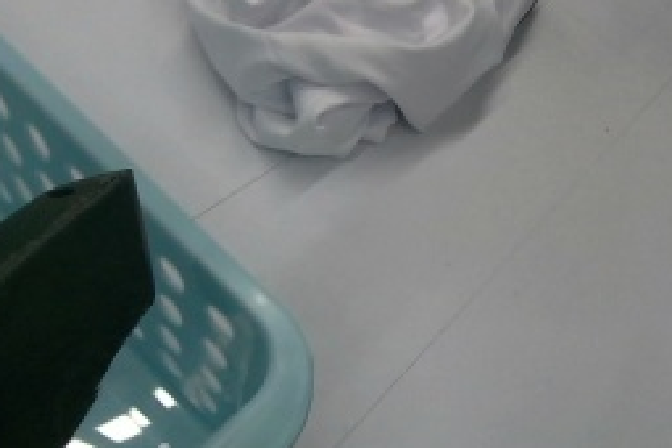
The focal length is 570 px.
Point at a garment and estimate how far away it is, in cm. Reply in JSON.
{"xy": [367, 17], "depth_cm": 21.9}
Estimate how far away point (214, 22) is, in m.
0.217
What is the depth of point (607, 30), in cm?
35.3
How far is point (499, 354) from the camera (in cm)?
21.1
